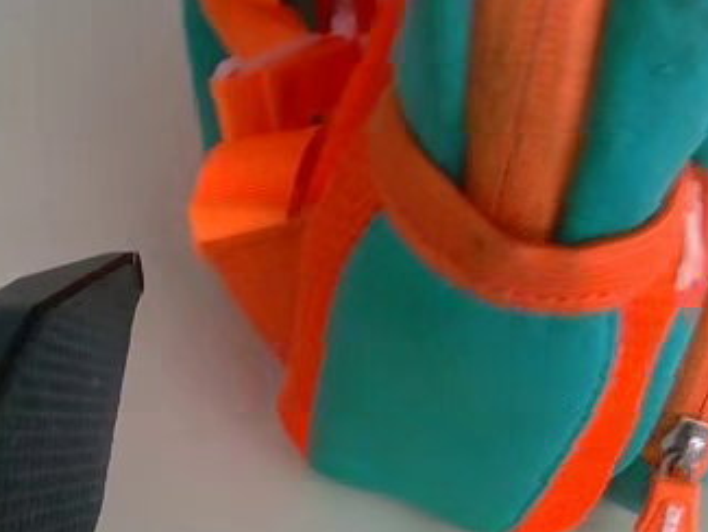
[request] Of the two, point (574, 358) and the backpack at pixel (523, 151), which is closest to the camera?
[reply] It looks like the backpack at pixel (523, 151) is nearer.
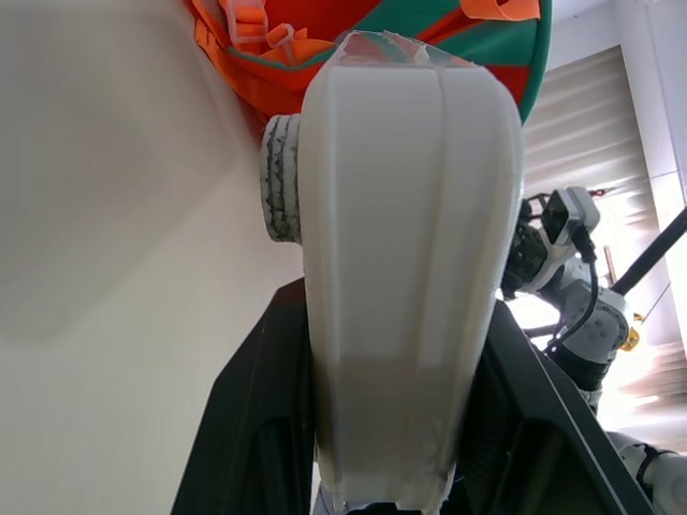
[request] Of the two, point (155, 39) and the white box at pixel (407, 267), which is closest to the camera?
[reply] It looks like the white box at pixel (407, 267) is nearer.
